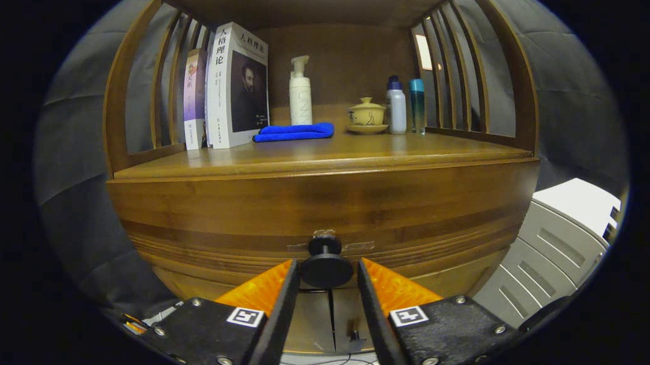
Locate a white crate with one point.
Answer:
(551,248)

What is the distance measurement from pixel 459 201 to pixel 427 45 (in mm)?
473

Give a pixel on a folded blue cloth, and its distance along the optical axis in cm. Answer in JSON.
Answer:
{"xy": [294, 132], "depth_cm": 34.4}

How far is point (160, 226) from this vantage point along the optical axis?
0.542ft

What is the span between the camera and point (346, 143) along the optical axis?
0.257 m

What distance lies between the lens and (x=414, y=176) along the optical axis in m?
0.156

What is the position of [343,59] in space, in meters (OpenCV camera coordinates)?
(0.045, -0.352, 0.419)

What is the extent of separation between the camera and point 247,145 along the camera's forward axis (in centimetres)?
29.6

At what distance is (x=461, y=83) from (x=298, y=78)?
1.027ft

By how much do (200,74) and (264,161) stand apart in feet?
0.998

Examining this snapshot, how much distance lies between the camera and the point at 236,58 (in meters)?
0.260

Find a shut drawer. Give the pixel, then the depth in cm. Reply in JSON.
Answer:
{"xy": [321, 217], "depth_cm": 16.2}

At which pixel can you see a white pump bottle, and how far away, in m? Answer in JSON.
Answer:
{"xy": [300, 92], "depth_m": 0.354}

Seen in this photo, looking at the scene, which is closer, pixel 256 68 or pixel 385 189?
pixel 385 189

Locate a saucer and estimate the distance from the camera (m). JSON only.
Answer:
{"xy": [367, 130], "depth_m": 0.364}

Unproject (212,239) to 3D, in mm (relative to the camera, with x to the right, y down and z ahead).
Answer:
(-107, 64, 167)

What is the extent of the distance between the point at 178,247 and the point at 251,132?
0.865 feet

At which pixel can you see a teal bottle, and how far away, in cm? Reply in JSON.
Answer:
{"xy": [417, 105], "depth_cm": 37.5}

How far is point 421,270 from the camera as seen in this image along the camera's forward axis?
17.8 cm

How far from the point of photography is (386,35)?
0.390m

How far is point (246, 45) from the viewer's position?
27.3 cm

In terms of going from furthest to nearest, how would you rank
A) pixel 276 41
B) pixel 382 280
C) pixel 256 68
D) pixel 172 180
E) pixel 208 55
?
pixel 276 41 → pixel 256 68 → pixel 208 55 → pixel 172 180 → pixel 382 280

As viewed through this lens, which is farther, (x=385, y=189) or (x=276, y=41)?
(x=276, y=41)
